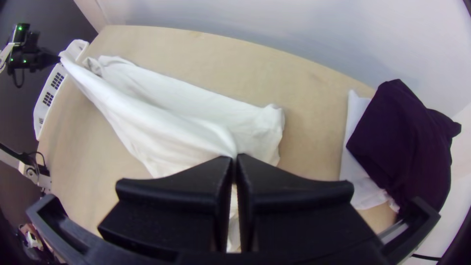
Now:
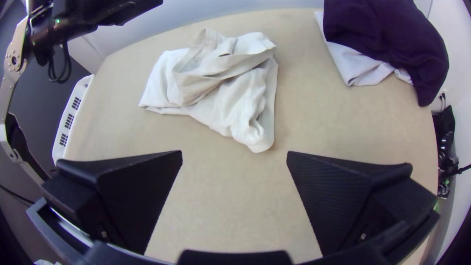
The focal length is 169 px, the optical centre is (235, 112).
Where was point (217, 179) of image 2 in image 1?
hidden
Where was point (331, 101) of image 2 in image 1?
hidden
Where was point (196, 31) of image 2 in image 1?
[201, 49]
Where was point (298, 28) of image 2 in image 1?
[322, 106]
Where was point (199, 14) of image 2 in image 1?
[216, 16]
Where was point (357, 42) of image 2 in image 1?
[373, 172]
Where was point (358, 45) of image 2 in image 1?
[373, 174]
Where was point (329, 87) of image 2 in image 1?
hidden
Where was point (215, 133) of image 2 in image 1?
hidden
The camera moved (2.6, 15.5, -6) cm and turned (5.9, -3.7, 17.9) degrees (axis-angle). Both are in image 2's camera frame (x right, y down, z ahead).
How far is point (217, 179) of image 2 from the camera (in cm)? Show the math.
Same point in image 1: hidden, so can't triangulate
Estimated depth ~ 24.0 cm
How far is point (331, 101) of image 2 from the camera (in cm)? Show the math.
Same point in image 1: hidden, so can't triangulate
Estimated depth ~ 23.6 cm
